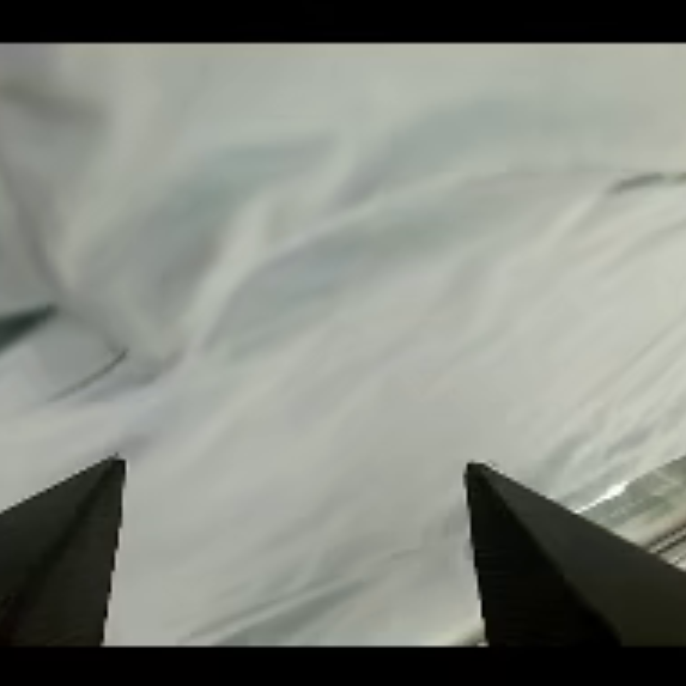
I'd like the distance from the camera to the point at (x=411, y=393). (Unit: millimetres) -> 291 mm
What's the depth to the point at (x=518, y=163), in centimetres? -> 24.8 cm
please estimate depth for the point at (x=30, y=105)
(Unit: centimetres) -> 15.4 cm
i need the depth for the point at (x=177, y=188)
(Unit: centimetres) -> 18.4 cm
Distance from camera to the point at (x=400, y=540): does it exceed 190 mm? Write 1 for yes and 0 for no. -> 1
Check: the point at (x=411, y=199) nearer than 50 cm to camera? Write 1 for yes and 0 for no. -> 1
